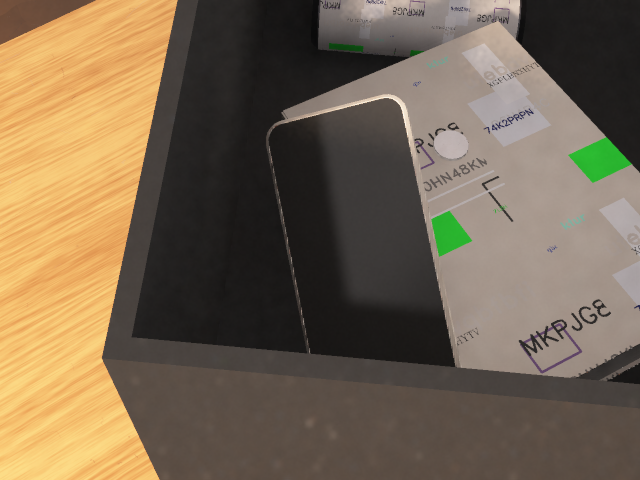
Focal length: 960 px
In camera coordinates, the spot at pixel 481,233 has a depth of 48.9 cm.
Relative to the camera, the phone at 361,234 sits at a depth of 45.3 cm.
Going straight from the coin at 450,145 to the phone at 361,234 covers 9.6 cm.
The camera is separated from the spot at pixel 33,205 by 59.0 cm.
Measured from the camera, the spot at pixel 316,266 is 45.8 cm away.
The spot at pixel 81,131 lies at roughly 61.7 cm from the camera.
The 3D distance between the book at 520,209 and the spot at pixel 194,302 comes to 17.6 cm.
